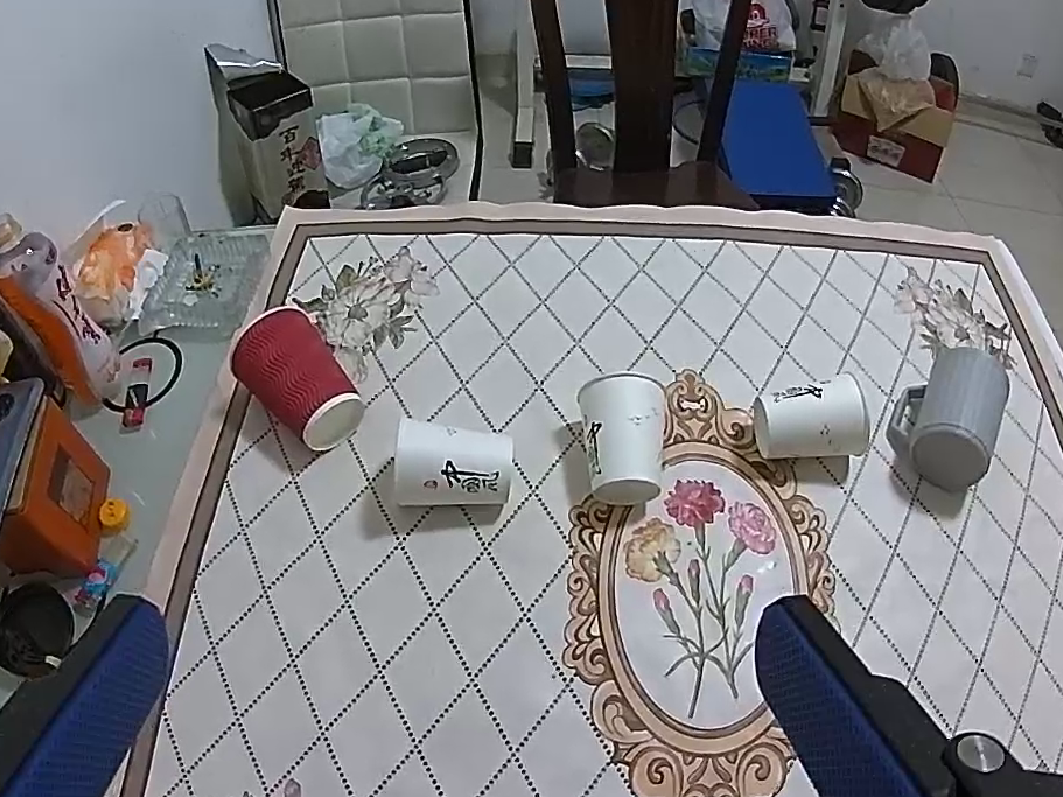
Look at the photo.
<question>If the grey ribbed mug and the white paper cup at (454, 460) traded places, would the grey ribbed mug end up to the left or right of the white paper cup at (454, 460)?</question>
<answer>left</answer>
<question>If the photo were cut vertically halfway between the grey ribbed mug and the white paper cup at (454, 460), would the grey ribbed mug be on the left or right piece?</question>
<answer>right</answer>
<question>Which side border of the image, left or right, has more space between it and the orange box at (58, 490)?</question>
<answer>right</answer>
